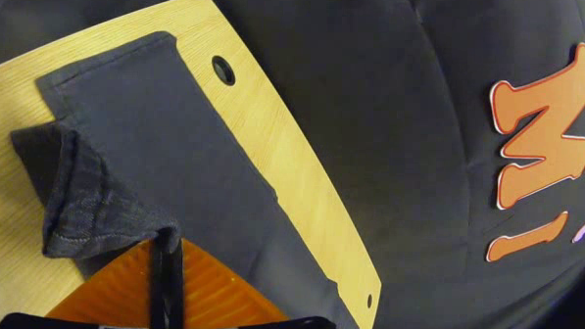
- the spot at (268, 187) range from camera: 20 inches.
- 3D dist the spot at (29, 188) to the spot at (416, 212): 32 inches.
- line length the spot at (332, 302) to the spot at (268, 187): 14 inches.
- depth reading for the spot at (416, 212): 30 inches.
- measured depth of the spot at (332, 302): 24 inches.
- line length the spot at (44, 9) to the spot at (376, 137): 32 inches.
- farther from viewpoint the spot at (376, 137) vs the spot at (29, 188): The spot at (376, 137).
